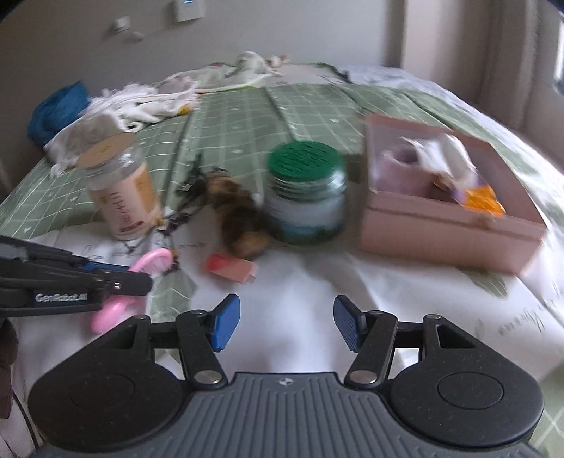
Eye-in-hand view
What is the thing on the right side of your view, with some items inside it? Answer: An open pinkish-brown box
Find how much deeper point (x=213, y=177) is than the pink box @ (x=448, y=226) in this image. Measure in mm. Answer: 94 millimetres.
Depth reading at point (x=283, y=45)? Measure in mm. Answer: 1104 millimetres.
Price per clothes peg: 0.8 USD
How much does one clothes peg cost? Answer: One clothes peg costs 0.8 USD.
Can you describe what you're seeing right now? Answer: My black gripper is over a surface covered in pale and green checked cloth, with a pinkish-brown open box, two cylindrical containers and some small items on it.
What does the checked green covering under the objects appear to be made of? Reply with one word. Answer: Fabric
